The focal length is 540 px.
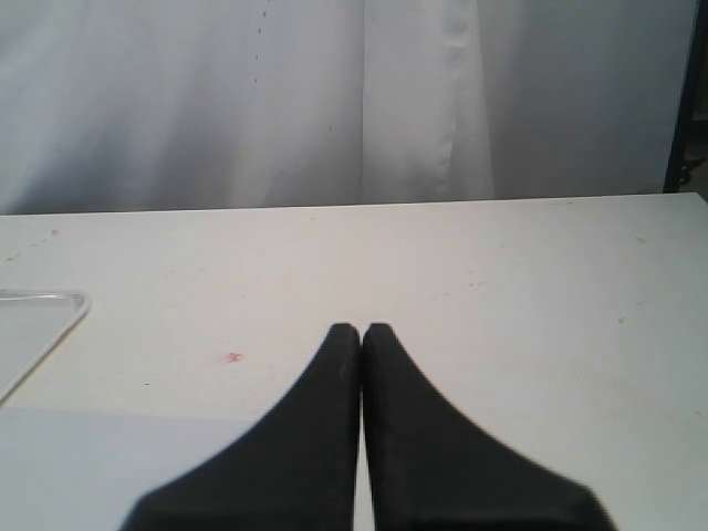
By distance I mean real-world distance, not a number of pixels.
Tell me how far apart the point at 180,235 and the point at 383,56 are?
321 mm

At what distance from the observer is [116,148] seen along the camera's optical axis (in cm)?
73.6

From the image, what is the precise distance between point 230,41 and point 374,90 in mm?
184

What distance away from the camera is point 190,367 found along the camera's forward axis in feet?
1.444

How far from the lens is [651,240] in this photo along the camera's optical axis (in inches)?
22.20

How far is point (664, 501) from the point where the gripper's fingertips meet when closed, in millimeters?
290

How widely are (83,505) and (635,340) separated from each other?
0.411 metres

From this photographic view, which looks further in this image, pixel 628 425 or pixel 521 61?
pixel 521 61

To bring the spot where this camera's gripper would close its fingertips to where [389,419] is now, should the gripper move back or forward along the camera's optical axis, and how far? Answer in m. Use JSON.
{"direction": "back", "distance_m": 0.043}

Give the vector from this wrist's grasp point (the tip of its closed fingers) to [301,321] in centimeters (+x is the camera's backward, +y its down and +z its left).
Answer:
(-36.4, 3.7, 4.7)

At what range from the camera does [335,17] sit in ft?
2.101

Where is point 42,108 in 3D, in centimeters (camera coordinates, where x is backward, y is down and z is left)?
(-71.4, -17.2, 40.2)

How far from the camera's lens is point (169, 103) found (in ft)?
2.315

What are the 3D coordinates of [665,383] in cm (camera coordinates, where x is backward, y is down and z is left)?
(-39.6, 10.2, -22.5)

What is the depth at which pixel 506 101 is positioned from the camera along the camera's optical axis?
685 millimetres

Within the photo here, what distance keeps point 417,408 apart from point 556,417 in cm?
33.5

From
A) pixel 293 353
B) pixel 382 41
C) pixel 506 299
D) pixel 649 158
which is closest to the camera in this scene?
pixel 293 353

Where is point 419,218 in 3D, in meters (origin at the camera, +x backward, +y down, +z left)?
(-0.639, -0.027, -0.079)

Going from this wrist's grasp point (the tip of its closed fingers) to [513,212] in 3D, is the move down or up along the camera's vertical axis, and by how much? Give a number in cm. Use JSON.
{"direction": "up", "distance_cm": 6.7}

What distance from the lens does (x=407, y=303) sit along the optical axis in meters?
0.496

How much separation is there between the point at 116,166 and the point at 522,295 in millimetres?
559

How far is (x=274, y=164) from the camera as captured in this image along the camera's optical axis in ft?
2.409

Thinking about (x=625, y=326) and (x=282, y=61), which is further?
(x=282, y=61)

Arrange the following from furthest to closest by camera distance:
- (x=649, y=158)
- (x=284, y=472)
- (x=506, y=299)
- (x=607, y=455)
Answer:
(x=649, y=158) → (x=506, y=299) → (x=607, y=455) → (x=284, y=472)

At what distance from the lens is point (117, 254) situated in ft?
1.993

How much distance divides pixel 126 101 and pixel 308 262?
345mm

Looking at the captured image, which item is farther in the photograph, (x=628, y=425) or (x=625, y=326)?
(x=625, y=326)
